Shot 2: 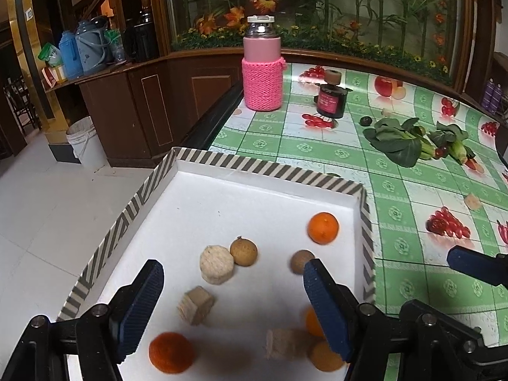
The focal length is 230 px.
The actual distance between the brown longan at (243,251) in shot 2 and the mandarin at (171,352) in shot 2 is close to 0.10 m.
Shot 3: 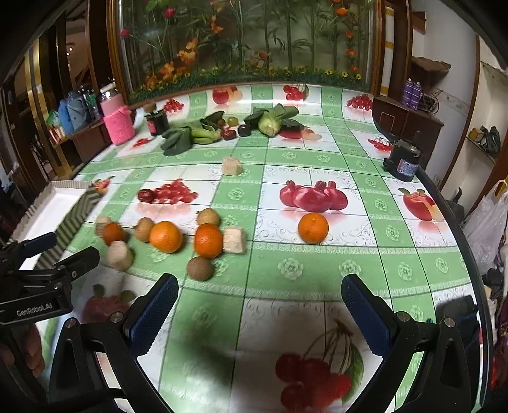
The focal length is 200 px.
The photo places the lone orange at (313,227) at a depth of 0.18 m.
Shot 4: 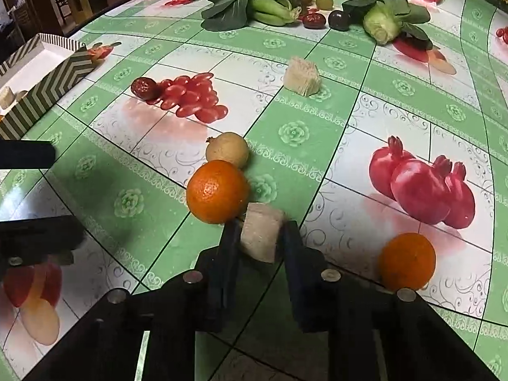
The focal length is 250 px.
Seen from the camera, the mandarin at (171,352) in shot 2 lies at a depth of 0.13 m.
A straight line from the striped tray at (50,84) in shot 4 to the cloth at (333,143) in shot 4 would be 0.29 m long.
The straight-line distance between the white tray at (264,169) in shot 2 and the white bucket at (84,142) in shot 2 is 1.70 m.
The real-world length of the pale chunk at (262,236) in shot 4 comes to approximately 0.03 m.
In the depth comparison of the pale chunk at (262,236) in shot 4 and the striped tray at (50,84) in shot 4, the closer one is the pale chunk.
